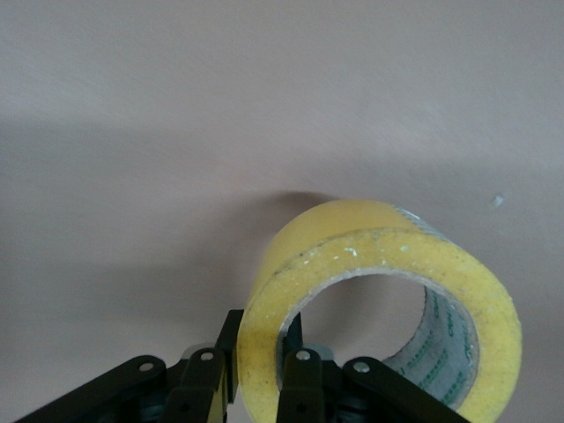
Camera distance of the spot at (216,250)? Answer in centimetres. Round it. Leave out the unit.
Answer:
20
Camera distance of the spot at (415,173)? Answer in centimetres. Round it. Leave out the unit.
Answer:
20
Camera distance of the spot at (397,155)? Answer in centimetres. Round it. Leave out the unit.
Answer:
20
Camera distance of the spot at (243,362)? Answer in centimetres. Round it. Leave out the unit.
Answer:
13
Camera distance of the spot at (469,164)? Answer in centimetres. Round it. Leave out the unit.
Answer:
21
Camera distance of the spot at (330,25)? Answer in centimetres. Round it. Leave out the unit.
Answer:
18
